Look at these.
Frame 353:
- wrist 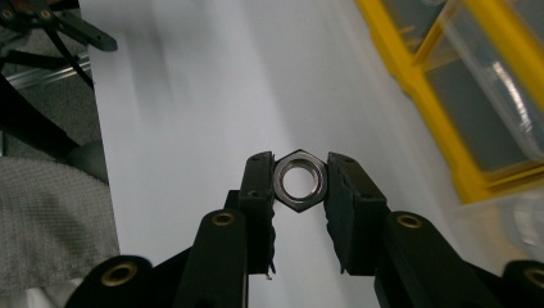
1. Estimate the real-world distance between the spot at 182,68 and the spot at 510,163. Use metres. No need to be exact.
0.32 m
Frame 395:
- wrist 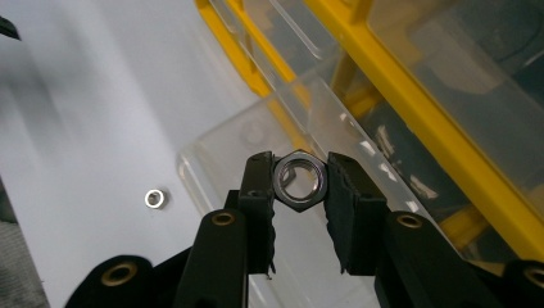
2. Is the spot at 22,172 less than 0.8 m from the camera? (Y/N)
Y
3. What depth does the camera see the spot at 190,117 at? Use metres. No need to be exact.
0.35 m
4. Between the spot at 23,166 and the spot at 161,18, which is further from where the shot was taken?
the spot at 161,18
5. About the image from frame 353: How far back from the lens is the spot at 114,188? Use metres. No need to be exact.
0.28 m
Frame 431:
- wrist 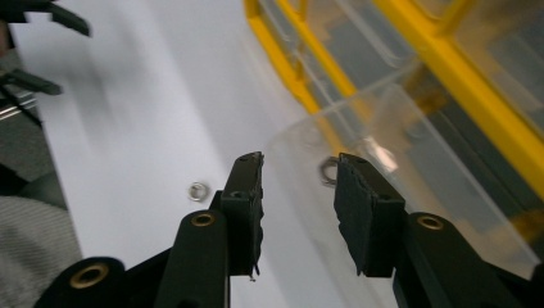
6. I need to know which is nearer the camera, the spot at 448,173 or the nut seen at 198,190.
the spot at 448,173
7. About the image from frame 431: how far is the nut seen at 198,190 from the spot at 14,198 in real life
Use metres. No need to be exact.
0.28 m
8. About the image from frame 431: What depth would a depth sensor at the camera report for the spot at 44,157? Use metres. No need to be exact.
1.11 m
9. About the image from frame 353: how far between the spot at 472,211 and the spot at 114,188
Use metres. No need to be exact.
0.33 m
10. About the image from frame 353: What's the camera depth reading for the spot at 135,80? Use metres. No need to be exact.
0.32 m
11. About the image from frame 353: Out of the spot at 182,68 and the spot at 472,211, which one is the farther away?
the spot at 182,68
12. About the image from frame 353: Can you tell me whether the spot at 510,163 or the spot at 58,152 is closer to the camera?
the spot at 510,163
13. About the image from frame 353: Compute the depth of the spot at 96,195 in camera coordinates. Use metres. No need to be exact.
0.36 m
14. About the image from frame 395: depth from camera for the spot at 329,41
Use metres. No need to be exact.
0.14 m
